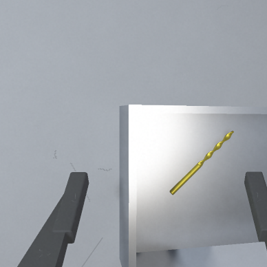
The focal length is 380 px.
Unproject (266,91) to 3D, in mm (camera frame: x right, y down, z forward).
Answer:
(83, -26, 230)

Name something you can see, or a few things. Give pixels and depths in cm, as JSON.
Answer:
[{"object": "tray", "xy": [213, 203], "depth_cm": 22.6}]

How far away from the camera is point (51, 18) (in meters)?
0.210

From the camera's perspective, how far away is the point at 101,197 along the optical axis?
0.219m

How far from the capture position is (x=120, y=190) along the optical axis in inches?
8.36

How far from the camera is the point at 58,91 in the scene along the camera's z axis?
0.212 meters

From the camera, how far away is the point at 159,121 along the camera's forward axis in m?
0.218

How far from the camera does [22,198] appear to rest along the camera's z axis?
0.213m

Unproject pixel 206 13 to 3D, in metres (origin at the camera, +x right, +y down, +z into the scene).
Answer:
(0.043, -0.071, 0.221)

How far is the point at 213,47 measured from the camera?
22.3 cm

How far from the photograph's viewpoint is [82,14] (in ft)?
0.694

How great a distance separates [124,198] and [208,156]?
59 millimetres
